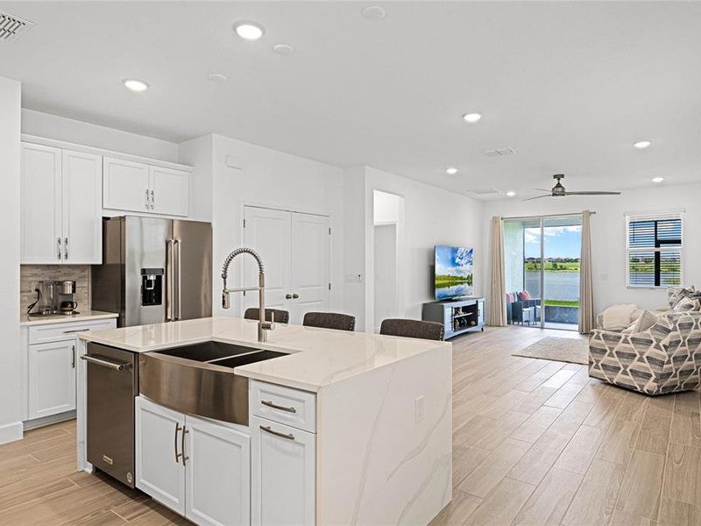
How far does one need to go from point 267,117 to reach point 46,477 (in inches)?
128

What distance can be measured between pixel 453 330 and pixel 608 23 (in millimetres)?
6022

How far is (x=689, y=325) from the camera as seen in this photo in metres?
4.52

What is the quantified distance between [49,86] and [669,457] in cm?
530

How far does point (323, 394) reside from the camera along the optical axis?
1704mm

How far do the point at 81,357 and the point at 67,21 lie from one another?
1966 mm

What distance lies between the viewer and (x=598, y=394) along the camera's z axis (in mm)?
4566

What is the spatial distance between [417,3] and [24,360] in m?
3.84

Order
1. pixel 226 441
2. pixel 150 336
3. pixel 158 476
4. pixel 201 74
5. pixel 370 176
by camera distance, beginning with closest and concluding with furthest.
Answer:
pixel 226 441 < pixel 158 476 < pixel 150 336 < pixel 201 74 < pixel 370 176

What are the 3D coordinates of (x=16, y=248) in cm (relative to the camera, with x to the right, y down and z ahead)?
(-255, -11, 361)

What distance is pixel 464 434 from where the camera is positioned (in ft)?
11.6

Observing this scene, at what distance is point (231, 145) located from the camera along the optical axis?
16.8 feet

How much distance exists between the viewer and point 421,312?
7.90 metres

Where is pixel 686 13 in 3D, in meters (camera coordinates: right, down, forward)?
(1.82, -1.35, 2.43)

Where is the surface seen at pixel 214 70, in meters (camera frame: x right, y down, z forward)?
(-0.97, -1.37, 3.32)

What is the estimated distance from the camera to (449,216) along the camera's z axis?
28.5 feet

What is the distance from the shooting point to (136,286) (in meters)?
4.26

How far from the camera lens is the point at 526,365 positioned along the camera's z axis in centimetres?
594

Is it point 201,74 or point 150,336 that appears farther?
point 201,74

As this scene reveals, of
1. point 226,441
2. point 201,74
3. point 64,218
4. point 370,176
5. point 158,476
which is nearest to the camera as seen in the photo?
point 226,441

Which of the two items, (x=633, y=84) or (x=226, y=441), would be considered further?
(x=633, y=84)

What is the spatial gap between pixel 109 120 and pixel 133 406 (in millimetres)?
3086

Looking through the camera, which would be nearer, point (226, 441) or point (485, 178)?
point (226, 441)
